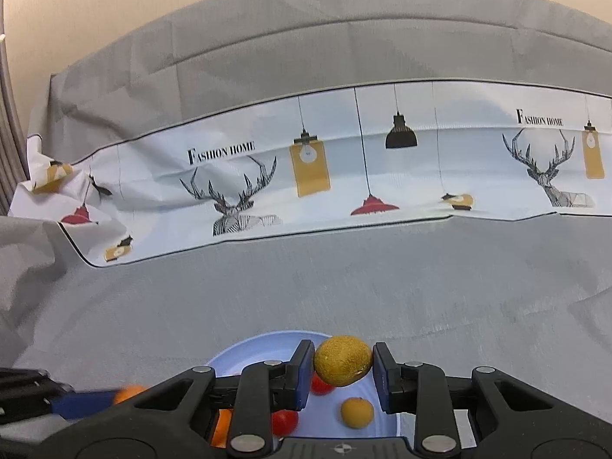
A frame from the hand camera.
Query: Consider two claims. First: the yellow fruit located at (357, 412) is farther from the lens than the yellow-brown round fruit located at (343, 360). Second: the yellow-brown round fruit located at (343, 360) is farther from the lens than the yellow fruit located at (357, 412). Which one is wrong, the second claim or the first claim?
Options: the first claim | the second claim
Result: the second claim
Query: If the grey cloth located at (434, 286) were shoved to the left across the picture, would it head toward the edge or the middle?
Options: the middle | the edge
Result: the middle
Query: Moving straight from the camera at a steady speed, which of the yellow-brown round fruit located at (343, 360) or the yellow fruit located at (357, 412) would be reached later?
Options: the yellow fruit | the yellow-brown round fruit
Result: the yellow fruit
